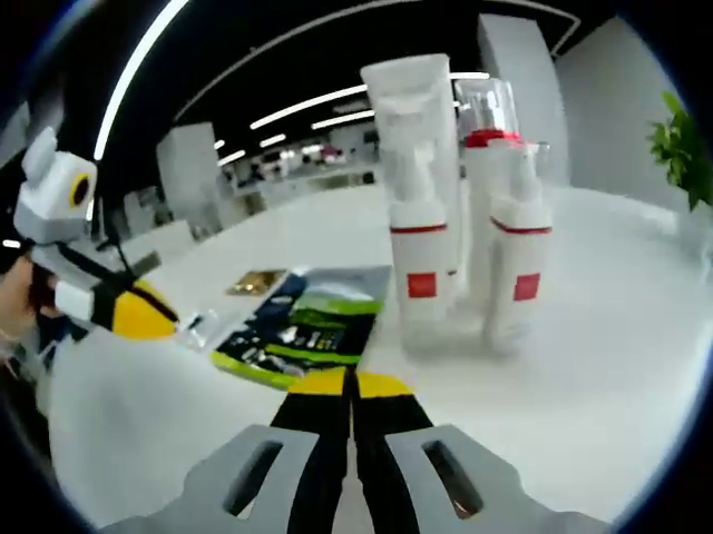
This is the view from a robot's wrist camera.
<question>how much further is the surface at 326,180 than the surface at 508,191 from the cam</question>
<answer>244 centimeters.</answer>
<question>Tell me how far into the scene the surface at 158,217 sits, measured from the camera.</question>
<answer>326 centimeters.</answer>
<question>Which is farther from the spot the photo was taken from, the surface at 175,174 or the surface at 457,139?</question>
<answer>The surface at 175,174.</answer>
<question>Give the depth of the surface at 226,378 relative to the camera.</question>
<answer>14 centimeters.</answer>
<question>What is the depth value of the surface at 358,263?</question>
<answer>28 centimeters.</answer>
